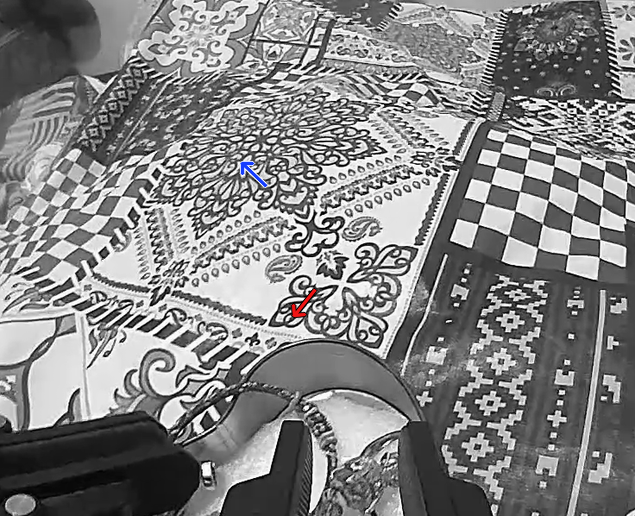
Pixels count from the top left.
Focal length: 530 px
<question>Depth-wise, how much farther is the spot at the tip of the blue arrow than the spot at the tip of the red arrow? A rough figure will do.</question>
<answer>The spot at the tip of the blue arrow sits 7cm further back.</answer>
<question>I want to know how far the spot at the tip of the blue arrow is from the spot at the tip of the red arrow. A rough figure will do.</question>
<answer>11cm or so.</answer>
